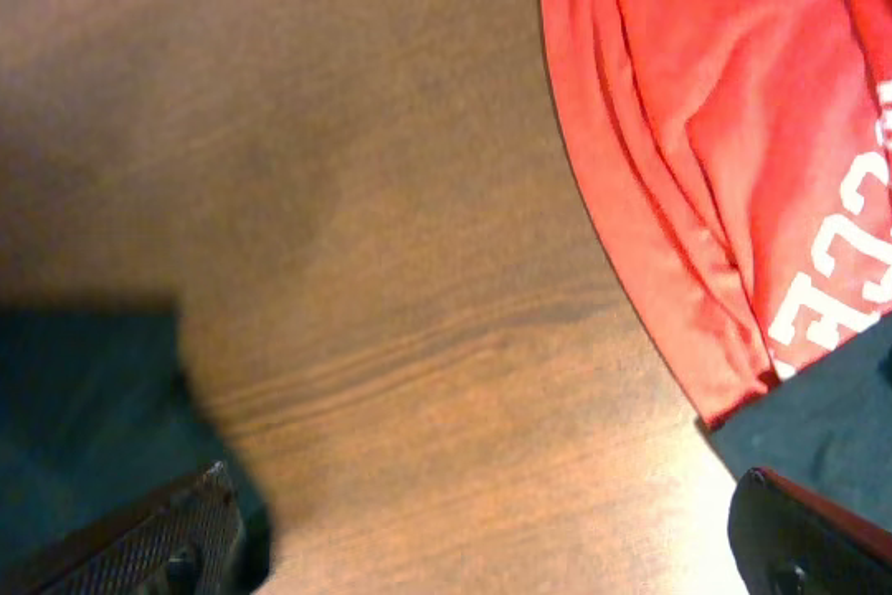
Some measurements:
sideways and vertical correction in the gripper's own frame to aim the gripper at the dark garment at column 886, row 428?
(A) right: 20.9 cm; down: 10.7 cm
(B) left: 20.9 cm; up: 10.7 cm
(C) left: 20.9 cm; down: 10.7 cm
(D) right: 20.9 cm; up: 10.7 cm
(A)
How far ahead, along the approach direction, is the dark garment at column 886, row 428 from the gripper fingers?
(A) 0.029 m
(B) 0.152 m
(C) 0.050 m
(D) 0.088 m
(B)
